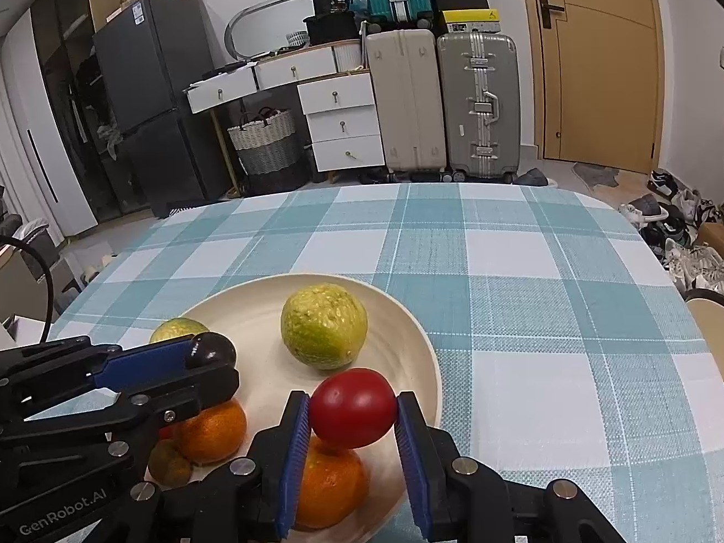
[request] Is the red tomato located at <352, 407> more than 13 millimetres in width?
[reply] yep
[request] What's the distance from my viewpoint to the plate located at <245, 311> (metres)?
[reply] 0.24 metres
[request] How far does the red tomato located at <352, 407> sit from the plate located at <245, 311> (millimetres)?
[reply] 160 millimetres
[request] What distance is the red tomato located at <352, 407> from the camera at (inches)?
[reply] 4 inches
